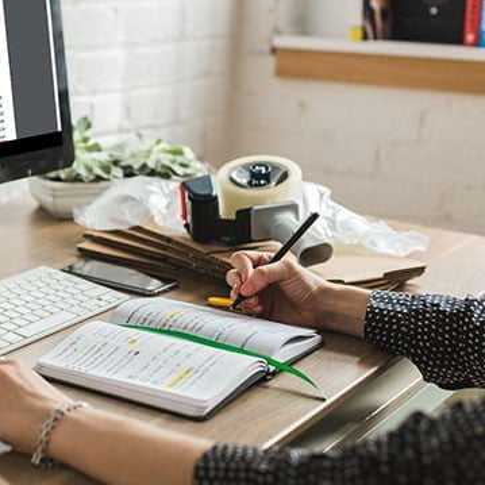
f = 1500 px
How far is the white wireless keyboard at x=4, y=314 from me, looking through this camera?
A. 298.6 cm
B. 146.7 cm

B

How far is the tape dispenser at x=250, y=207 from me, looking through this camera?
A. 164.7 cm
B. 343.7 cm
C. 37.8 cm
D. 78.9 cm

A

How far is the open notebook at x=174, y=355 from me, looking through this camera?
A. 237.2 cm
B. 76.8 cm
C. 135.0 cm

C

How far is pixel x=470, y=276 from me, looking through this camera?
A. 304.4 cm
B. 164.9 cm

B

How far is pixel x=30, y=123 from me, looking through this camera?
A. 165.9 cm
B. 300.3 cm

A

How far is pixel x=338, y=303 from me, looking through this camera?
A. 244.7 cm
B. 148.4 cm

B

